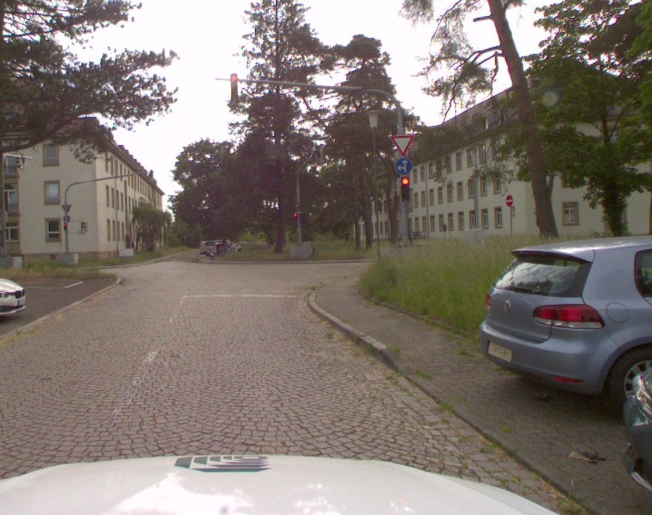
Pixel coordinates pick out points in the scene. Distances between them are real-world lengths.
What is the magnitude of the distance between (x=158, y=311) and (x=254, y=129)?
36.2 meters

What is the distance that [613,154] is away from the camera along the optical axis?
28.8m

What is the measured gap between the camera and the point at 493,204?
63.8 m

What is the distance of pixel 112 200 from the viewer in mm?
56797

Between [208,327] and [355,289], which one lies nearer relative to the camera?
[208,327]

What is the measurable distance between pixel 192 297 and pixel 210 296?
2.34 ft

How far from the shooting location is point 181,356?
7540 millimetres

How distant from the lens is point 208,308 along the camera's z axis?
1295 cm

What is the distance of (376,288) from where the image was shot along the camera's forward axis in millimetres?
13744

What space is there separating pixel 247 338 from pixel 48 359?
3.06 m

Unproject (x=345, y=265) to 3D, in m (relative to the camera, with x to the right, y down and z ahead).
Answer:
(0.78, 0.44, 32.72)

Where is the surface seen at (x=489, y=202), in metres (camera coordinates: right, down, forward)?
(16.48, -5.80, 64.73)

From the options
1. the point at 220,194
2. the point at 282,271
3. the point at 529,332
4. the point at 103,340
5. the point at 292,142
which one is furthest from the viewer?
the point at 220,194

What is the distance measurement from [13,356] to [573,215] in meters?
57.7

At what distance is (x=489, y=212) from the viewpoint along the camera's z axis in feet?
212

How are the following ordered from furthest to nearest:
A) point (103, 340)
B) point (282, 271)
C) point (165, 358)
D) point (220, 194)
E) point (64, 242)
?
point (220, 194) > point (64, 242) > point (282, 271) > point (103, 340) > point (165, 358)

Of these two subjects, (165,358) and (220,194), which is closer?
(165,358)

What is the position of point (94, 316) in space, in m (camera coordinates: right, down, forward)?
(-5.26, 1.34, 12.11)

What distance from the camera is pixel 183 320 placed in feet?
36.4

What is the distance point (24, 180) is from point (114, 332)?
46092 millimetres

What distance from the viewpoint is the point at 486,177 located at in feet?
72.6

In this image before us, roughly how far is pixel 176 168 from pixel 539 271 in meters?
56.4

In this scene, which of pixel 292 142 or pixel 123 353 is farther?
pixel 292 142
